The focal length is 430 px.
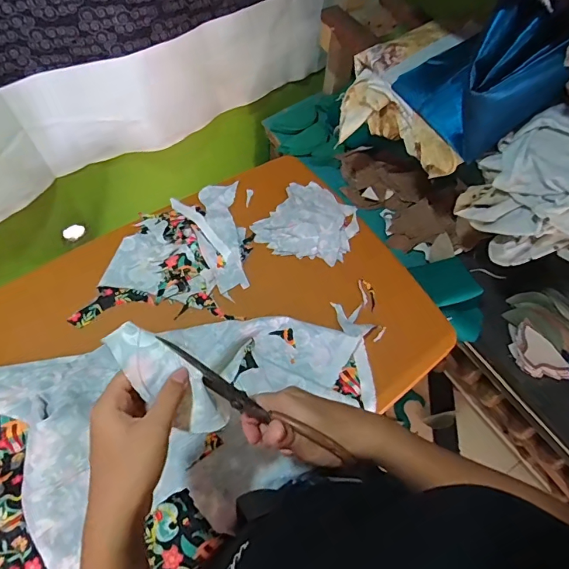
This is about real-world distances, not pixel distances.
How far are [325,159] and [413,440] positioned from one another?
69.8cm

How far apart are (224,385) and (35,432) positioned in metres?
0.275

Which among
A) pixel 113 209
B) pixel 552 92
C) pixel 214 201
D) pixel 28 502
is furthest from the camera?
pixel 113 209

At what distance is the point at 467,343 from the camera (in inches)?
31.33

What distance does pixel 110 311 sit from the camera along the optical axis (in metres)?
0.662

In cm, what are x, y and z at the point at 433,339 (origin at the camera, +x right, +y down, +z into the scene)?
(24.8, 8.9, 72.2)

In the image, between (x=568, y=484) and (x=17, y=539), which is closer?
(x=17, y=539)

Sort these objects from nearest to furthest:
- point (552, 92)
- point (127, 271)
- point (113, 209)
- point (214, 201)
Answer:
point (552, 92)
point (127, 271)
point (214, 201)
point (113, 209)

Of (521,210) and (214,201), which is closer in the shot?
(521,210)

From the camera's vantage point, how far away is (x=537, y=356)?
743mm

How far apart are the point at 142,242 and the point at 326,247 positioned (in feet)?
1.027

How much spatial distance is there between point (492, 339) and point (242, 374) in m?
0.467

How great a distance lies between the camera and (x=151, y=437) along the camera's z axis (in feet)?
1.057

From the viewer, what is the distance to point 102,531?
291 mm

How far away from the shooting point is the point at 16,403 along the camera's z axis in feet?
1.823

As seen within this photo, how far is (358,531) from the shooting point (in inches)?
17.40

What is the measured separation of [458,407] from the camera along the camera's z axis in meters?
1.280

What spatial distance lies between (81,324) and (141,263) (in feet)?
0.418

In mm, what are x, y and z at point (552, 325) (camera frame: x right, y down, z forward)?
(476, 69, 766)

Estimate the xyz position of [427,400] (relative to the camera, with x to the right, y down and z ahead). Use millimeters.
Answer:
(440, 352, 1350)

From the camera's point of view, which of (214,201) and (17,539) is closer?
(17,539)

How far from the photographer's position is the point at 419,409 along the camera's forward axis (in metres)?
1.331

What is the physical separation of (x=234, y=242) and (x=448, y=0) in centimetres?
67.0
